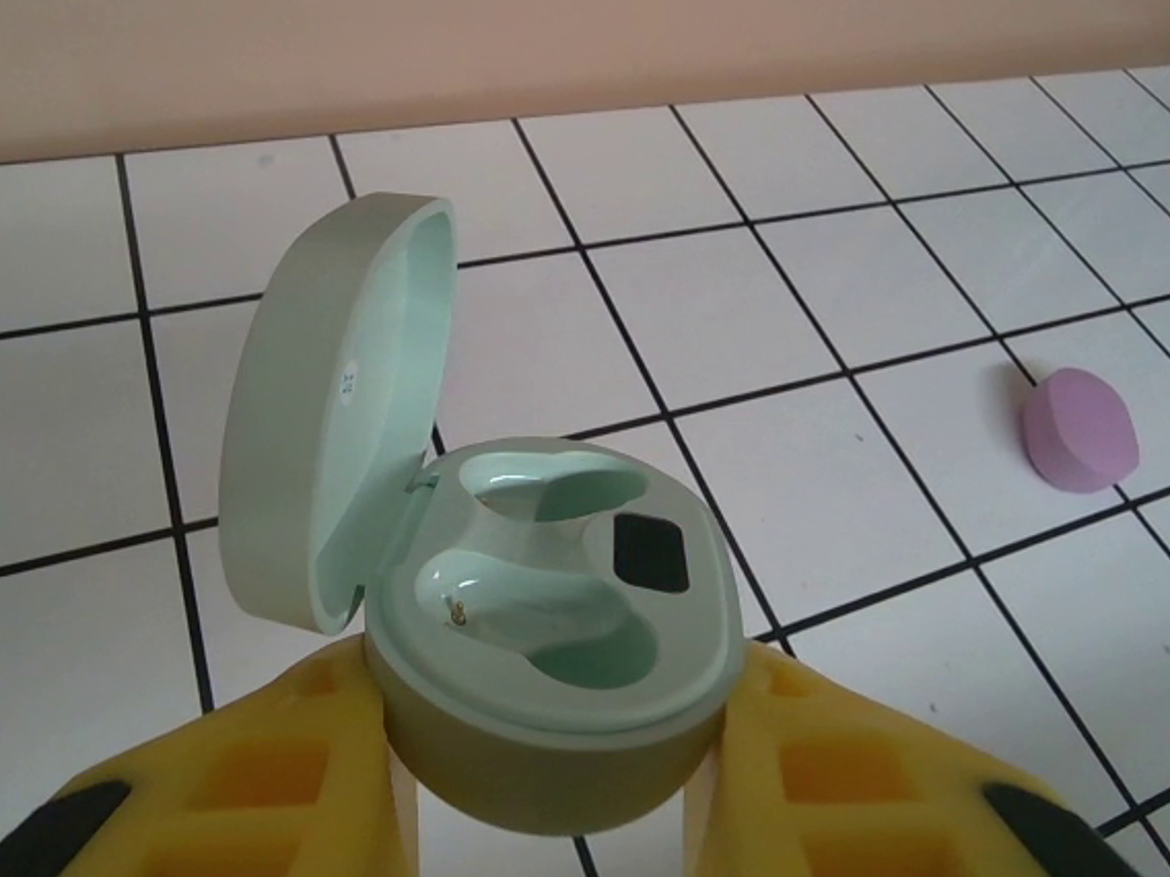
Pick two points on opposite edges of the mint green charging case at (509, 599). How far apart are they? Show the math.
Real span ≈ 5.9 cm
Edge pixels: (260, 306), (673, 792)
Span in the image = √((673 - 260)² + (792 - 306)²) = 638 px
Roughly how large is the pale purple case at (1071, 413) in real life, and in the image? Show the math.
Real span ≈ 5.6 cm
Edge pixels: (1057, 371), (1096, 488)
Span in the image = √((1096 - 1057)² + (488 - 371)²) = 123 px
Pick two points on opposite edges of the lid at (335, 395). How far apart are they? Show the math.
Real span ≈ 4.7 cm
Edge pixels: (283, 621), (382, 194)
Span in the image = √((382 - 283)² + (621 - 194)²) = 438 px
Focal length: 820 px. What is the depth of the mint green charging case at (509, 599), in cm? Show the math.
Distance from the camera = focal length · real span / span in the image = 820 · 5.9 / 638 = 7.6 cm
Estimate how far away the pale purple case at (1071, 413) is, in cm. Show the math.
Distance from the camera = focal length · real span / span in the image = 820 · 5.6 / 123 = 37.3 cm
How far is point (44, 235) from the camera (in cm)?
34.6
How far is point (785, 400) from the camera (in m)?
0.370
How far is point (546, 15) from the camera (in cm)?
41.3
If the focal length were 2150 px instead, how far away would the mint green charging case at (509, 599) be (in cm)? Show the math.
Distance from the camera = focal length · real span / span in the image = 2150 · 5.9 / 638 = 19.9 cm
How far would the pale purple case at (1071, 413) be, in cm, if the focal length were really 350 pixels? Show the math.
Distance from the camera = focal length · real span / span in the image = 350 · 5.6 / 123 = 15.9 cm
